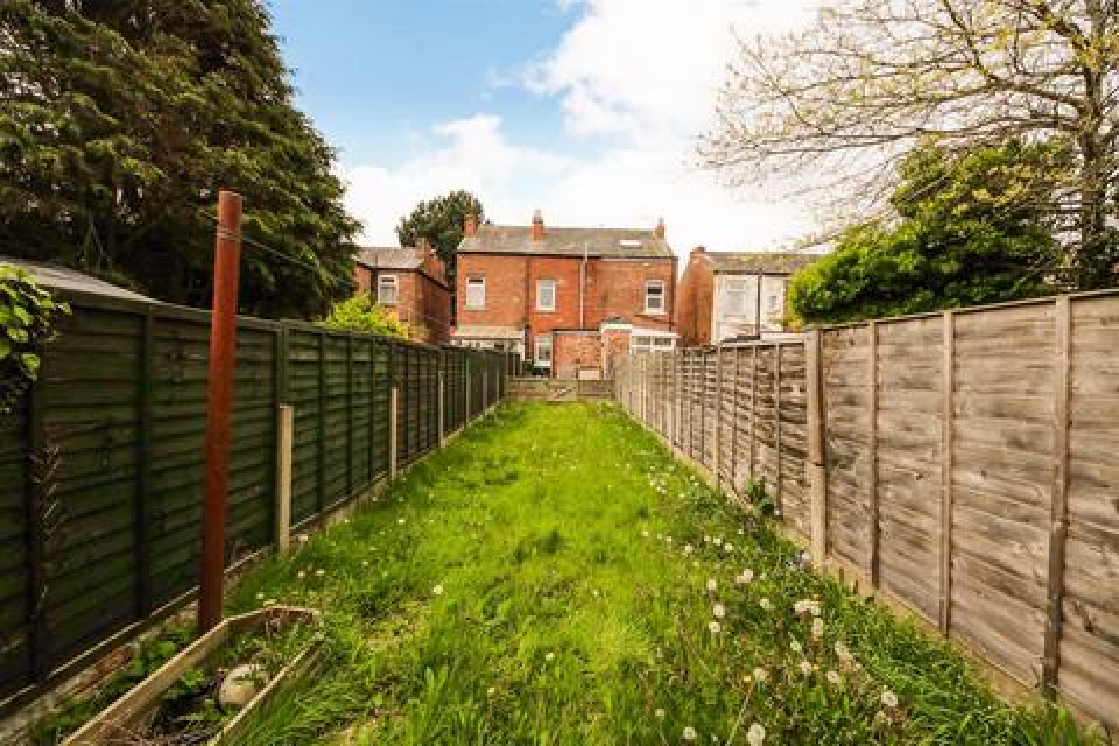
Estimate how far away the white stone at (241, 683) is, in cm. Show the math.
Edges: (259, 664), (221, 707)
Actual span ≈ 25.9 cm
Span in pixels = sqrt((259 - 221)^2 + (707 - 664)^2) = 57 px
Focal length ≈ 490 px
Distance = focal length * actual span / span in pixels = 490 * 25.9 / 57 = 222.6 cm
